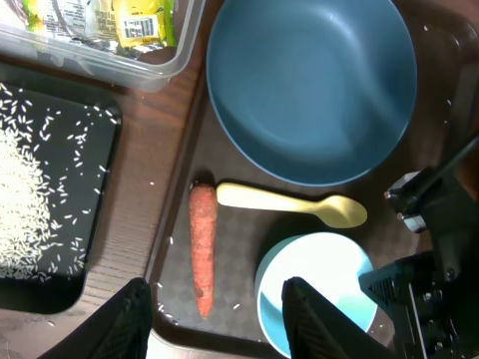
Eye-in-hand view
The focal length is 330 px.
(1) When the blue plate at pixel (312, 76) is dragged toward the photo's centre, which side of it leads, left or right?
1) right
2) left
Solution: 2
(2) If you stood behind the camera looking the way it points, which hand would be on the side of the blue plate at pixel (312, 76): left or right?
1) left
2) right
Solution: 2
